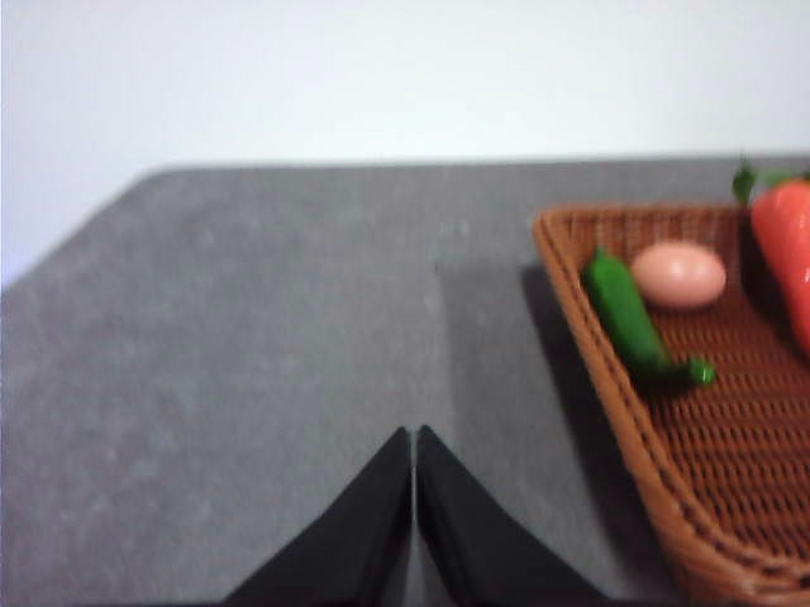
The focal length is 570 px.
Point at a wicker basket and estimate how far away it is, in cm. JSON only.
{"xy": [595, 343], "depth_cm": 26.9}
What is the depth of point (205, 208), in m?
0.606
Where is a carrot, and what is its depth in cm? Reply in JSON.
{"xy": [785, 247], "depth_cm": 35.3}
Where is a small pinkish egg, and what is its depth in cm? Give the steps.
Location: (680, 273)
Edges: (679, 240), (679, 310)
Span in the image = 310 - 240 = 70 px
Actual span ~ 4.9 cm
Distance = focal length * actual span / span in the image = 570 * 4.9 / 70 = 39.9 cm
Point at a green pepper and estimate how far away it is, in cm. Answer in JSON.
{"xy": [629, 318], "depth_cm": 33.2}
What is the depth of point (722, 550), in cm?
17.6
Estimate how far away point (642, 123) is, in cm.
69.6
